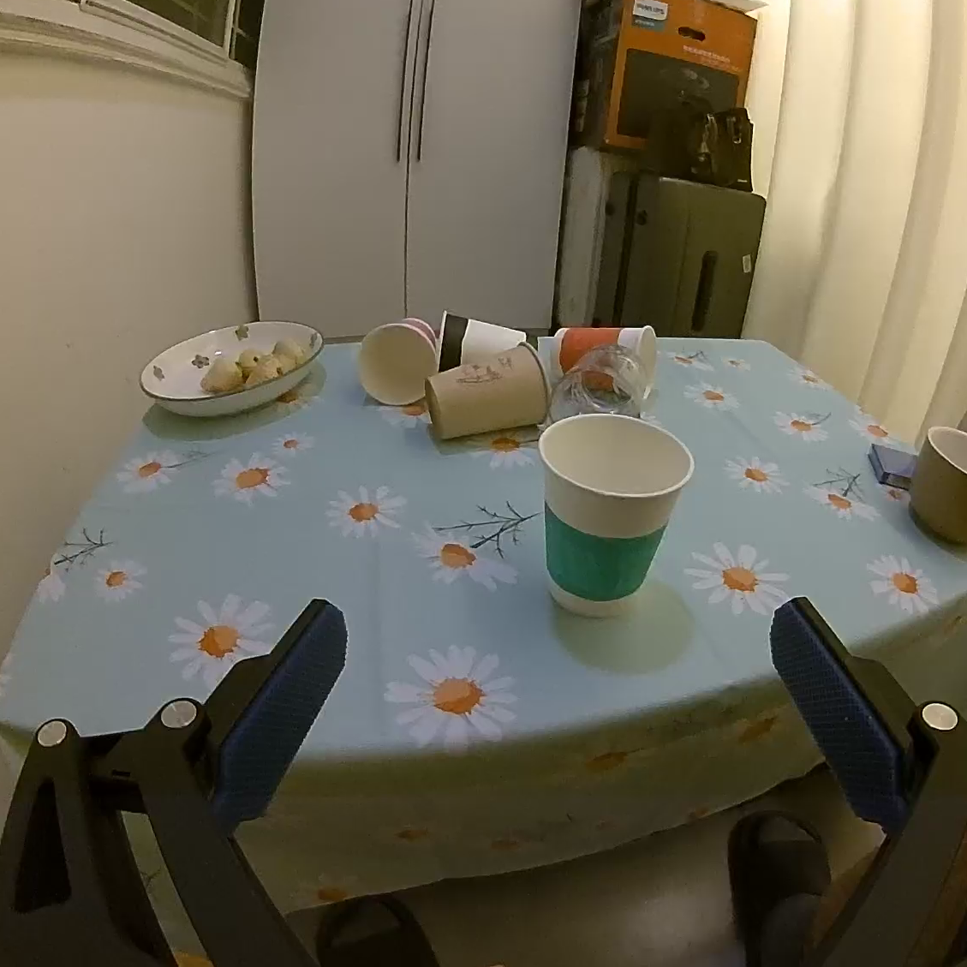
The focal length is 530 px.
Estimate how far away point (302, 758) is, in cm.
18.3
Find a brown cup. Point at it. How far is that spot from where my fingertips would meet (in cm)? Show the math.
Where the fingertips would meet: pixel (561, 596), depth ≈ 13.1 cm
Brown cup: pixel (498, 392), depth ≈ 40.0 cm
Ahead = object depth − fingertip depth = 40.0 − 13.1 = 26.9 cm
Right of the fingertips ≈ -4.8 cm
Down from the fingertips ≈ -8.5 cm
Total distance = √(ahead² + right² + down²) = √(26.9² + (-4.8)² + (-8.5)²) = 28.6 cm
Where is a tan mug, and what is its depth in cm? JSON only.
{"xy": [965, 485], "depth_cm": 31.8}
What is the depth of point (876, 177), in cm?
90.1
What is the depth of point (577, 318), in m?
1.667
